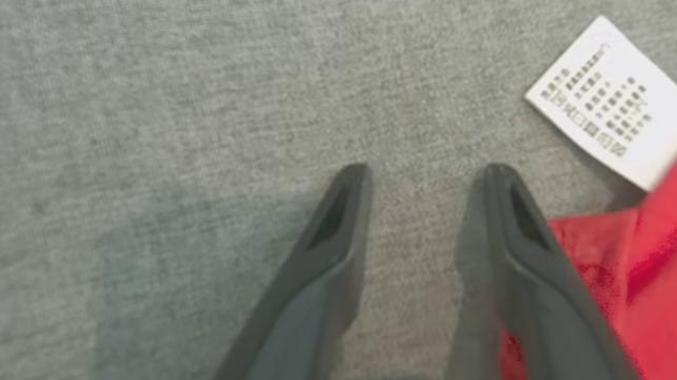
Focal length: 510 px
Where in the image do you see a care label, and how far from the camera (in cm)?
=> 616,104, 10.8 cm
